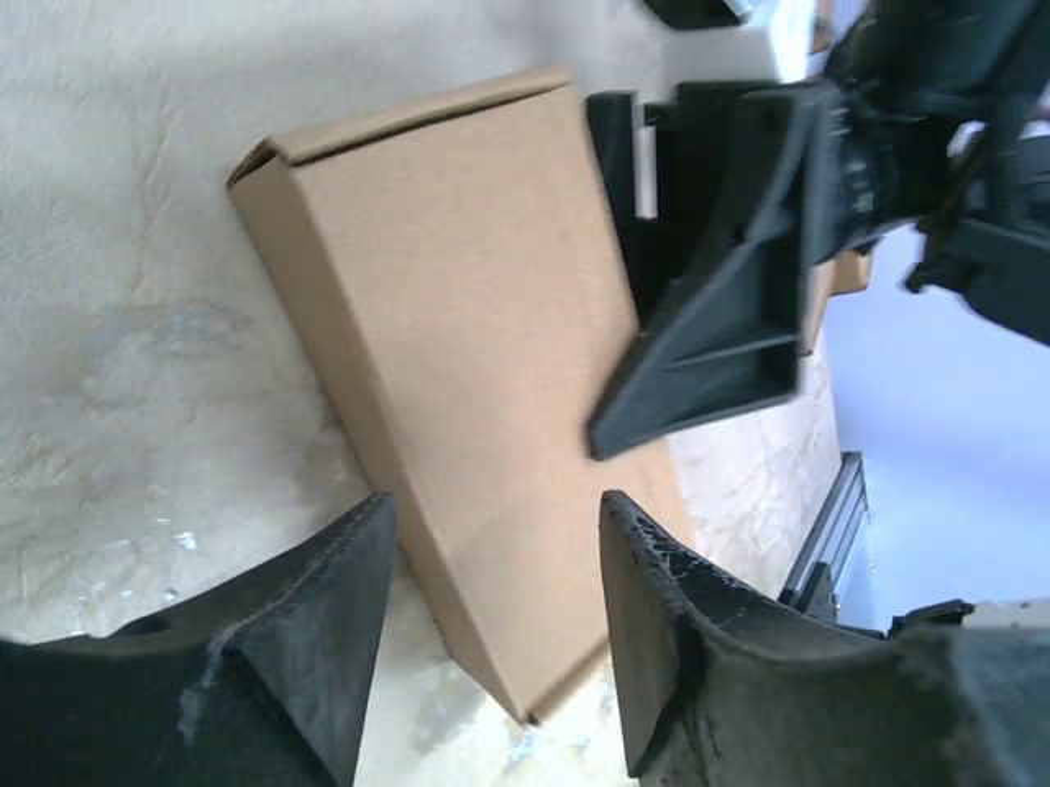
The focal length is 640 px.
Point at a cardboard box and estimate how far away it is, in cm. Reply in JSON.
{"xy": [435, 238], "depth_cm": 17.0}
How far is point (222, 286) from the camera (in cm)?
17.8
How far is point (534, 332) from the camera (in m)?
0.193
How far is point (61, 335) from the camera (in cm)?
14.8
